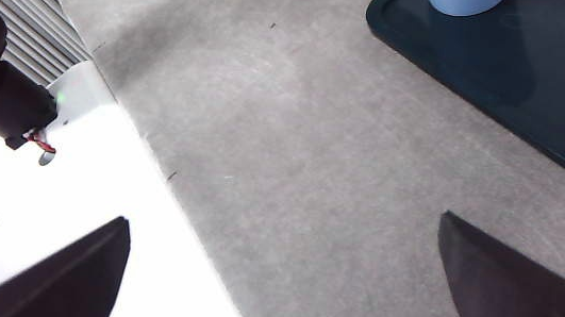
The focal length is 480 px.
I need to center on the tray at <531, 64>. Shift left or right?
right
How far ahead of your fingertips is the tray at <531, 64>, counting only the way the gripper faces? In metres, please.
0.187
